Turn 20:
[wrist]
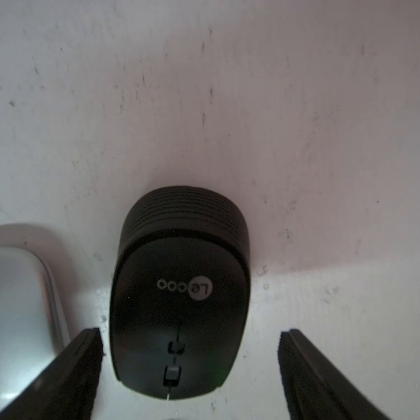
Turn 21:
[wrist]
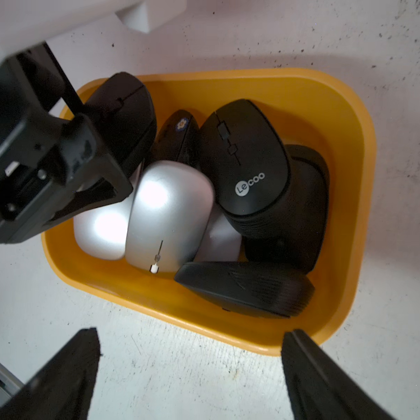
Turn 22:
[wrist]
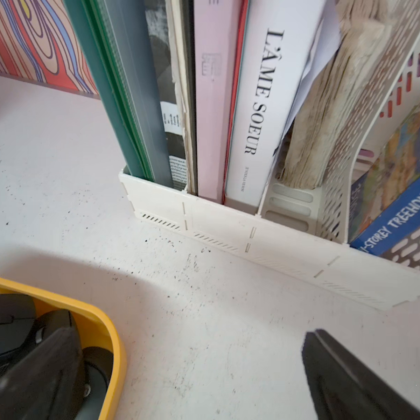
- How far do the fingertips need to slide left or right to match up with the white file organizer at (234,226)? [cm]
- right by 4.2cm
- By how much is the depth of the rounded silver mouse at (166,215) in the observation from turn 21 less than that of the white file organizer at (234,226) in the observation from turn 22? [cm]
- 9.4cm
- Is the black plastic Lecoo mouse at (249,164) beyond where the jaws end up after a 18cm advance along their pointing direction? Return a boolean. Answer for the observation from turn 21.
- false
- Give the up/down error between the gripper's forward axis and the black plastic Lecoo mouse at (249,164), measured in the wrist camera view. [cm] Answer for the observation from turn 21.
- up by 4.3cm
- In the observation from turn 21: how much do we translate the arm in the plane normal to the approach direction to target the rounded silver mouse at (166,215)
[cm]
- left by 2.3cm / up by 0.7cm
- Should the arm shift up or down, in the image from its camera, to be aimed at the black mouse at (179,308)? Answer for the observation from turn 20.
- up
